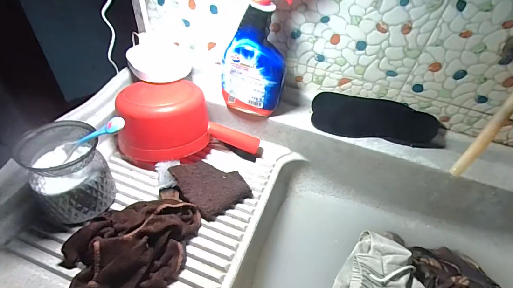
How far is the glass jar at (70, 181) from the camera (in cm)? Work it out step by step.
Edges: (45, 124), (86, 220)
Real span ≈ 16.2 cm
Span in the image = sqrt((86 - 45)^2 + (220 - 124)^2) = 104 px
Focal length ≈ 290 px
Depth = focal length * real span / span in the image = 290 * 16.2 / 104 = 45.2 cm
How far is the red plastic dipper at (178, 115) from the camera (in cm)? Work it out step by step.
Edges: (121, 152), (258, 139)
Real span ≈ 27.1 cm
Span in the image = sqrt((258 - 121)^2 + (152 - 139)^2) = 138 px
Depth = focal length * real span / span in the image = 290 * 27.1 / 138 = 56.9 cm
